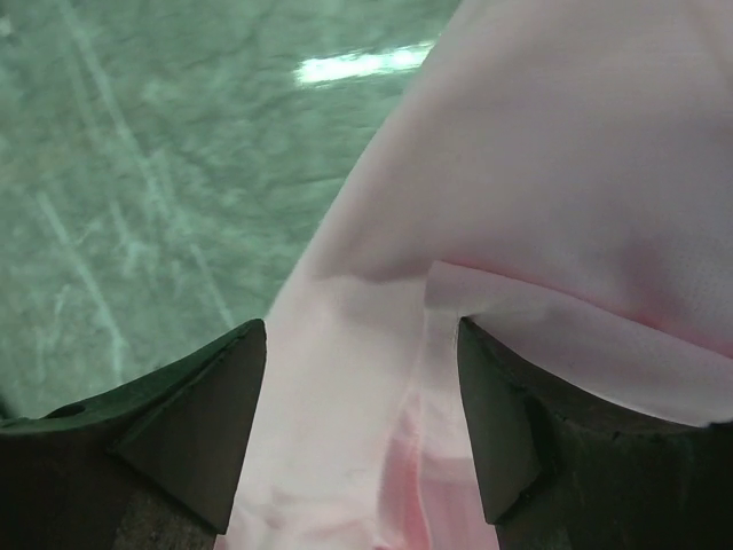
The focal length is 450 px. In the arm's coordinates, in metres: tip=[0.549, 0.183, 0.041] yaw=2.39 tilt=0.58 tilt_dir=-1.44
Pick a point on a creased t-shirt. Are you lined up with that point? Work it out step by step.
Creased t-shirt: at (541, 194)
Where the gripper would land: (381, 304)
Error right in the image ≈ 0.047 m
Error up in the image ≈ 0.049 m
Image right, in the arm's axes = (cos(yaw), sin(yaw)) = (cos(2.39), sin(2.39)) = (-0.731, 0.683)
Image up, in the arm's axes = (-sin(yaw), cos(yaw)) = (-0.683, -0.731)
Move = error right × image right + error up × image up = 0.047 × (-0.731, 0.683) + 0.049 × (-0.683, -0.731) = (-0.068, -0.004) m
Target = tip + move = (0.549, 0.183) + (-0.068, -0.004) = (0.481, 0.179) m
Length of the move = √((-0.068)² + (-0.004)²) = 0.068 m
Lined up (within 0.02 m)? 0.068 ≥ 0.02, so no
